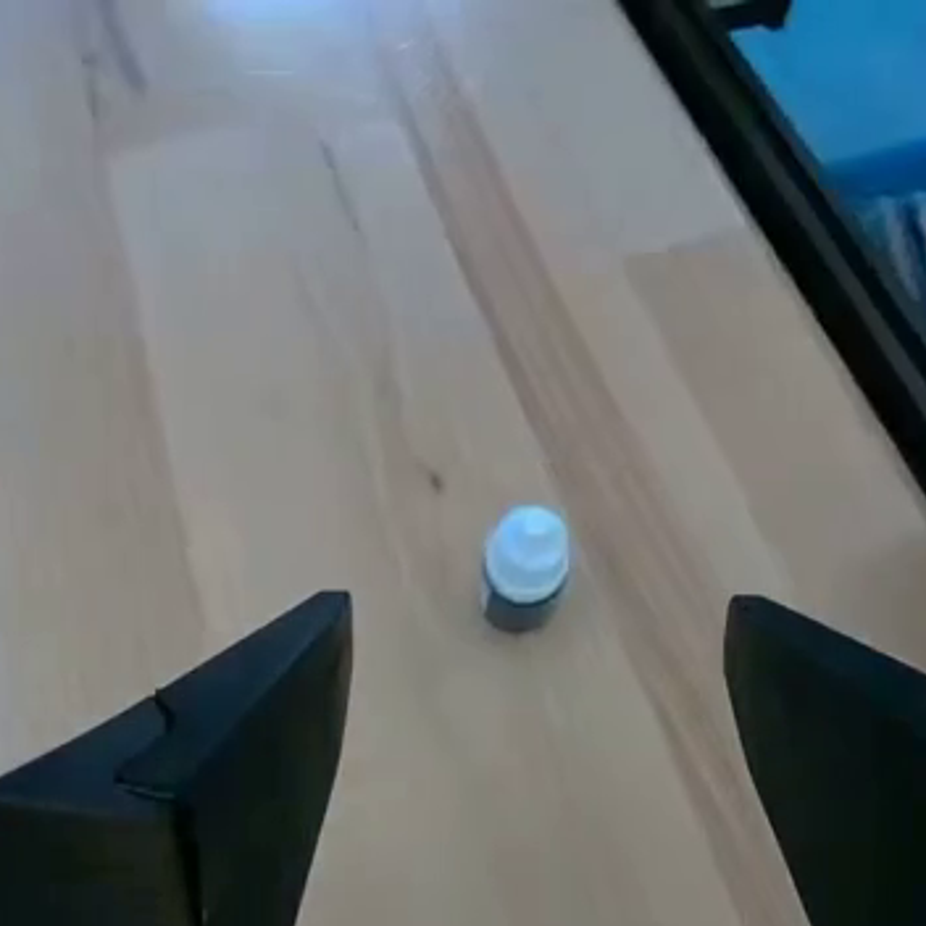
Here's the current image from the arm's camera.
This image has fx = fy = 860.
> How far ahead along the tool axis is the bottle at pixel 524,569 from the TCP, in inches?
2.4 inches
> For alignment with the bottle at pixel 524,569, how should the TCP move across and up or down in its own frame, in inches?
0.1 inches to the right, 0.8 inches down
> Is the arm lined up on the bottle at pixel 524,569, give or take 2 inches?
Yes
